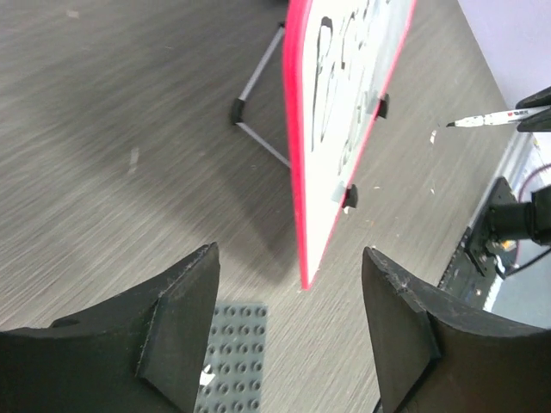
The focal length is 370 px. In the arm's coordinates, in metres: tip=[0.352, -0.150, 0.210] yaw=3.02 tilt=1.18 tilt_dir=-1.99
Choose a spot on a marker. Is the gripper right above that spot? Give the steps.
Marker: pixel (511, 116)
Going straight down, the gripper lands at: (156, 272)
Error right in the image ≈ 0.217 m
Error up in the image ≈ 0.121 m
Image right, in the arm's axes = (cos(yaw), sin(yaw)) = (cos(3.02), sin(3.02)) = (-0.993, 0.121)
Image up, in the arm's axes = (-sin(yaw), cos(yaw)) = (-0.121, -0.993)
Move = error right * image right + error up * image up = 0.217 * (-0.993, 0.121) + 0.121 * (-0.121, -0.993) = (-0.230, -0.094) m
New position = tip + move = (0.352, -0.150) + (-0.230, -0.094) = (0.122, -0.244) m
Distance to move = sqrt((-0.230)^2 + (-0.094)^2) = 0.248 m
Lined up (within 0.02 m)? 0.248 >= 0.02, so no
